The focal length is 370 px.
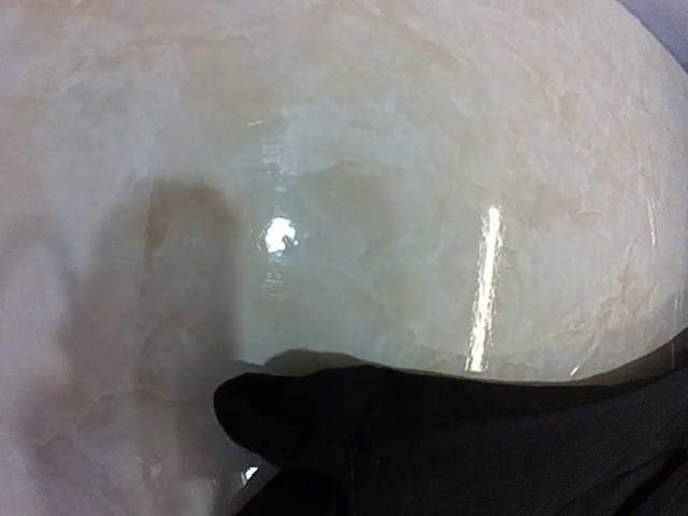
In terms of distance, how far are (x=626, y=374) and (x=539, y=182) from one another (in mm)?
135

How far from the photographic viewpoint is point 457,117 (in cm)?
12.2

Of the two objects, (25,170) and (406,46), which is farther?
(406,46)

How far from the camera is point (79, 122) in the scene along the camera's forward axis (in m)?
0.084

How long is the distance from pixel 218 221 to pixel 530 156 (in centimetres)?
12.1

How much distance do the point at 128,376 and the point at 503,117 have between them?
159mm

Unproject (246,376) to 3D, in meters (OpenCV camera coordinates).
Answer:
(-0.028, 0.036, 0.100)

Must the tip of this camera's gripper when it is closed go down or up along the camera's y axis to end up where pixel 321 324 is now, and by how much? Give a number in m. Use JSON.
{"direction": "up", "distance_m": 0.031}

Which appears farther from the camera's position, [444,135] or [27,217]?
[444,135]

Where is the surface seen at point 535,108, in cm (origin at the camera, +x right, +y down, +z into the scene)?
(8.4, -6.2, 13.5)

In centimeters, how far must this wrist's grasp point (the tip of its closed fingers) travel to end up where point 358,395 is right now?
1.9

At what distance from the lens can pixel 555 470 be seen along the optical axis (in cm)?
14.0

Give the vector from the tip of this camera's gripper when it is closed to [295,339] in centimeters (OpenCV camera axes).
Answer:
(-1.4, -2.7, 1.3)

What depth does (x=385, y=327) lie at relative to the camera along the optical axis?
11.4cm

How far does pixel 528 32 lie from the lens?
0.446 feet

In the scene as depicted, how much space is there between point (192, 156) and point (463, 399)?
0.123m

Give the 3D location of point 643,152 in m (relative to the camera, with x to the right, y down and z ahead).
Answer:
(0.187, -0.062, 0.167)

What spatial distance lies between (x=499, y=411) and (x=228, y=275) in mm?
115

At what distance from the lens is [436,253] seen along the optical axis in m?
0.119

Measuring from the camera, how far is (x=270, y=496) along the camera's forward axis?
60 millimetres

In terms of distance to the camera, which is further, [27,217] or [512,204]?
[512,204]

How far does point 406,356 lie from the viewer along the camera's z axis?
11.6 centimetres

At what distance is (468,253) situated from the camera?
12.3cm

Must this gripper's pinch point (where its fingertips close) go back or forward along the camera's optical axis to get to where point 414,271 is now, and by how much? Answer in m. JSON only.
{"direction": "forward", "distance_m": 0.024}

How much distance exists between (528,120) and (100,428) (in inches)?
7.58
